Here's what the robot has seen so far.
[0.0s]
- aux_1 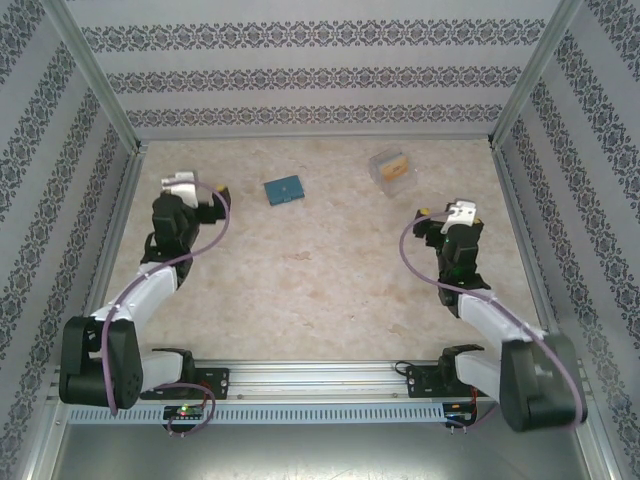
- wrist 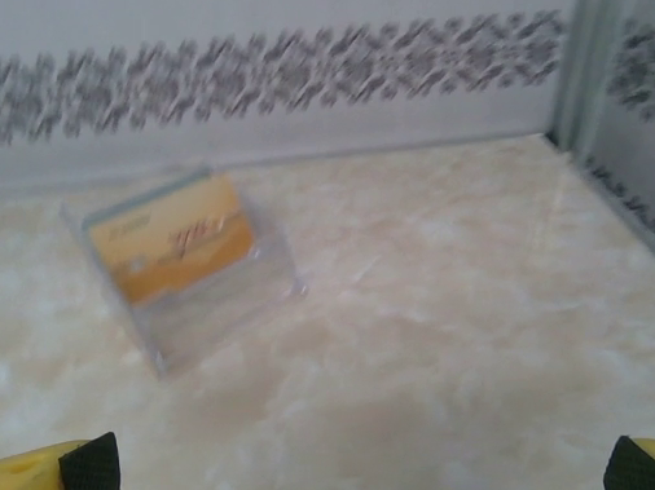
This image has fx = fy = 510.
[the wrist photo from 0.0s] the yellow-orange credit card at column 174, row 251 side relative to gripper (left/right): Left.
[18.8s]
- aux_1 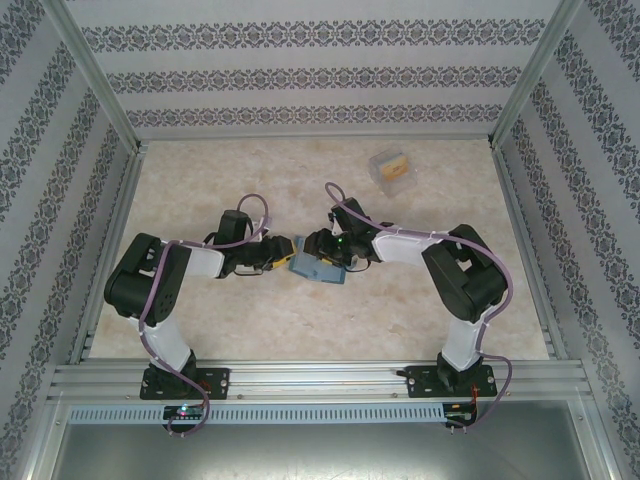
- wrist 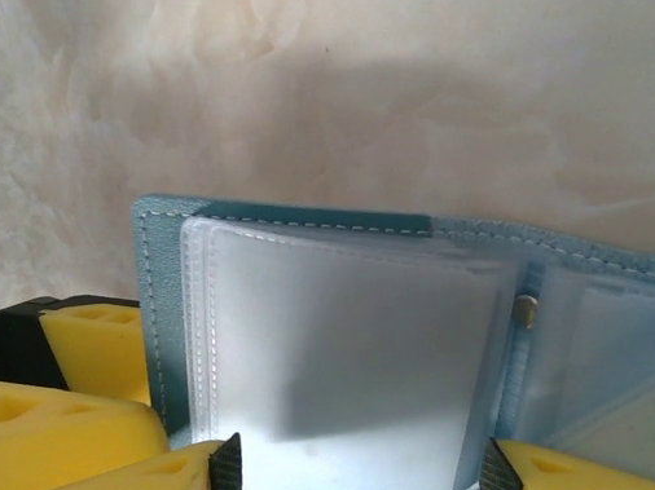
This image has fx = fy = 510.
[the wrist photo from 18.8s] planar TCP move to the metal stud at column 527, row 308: Right by 0.030 metres; up by 0.027 metres.
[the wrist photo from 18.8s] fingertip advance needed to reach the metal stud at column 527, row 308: 0.010 metres.
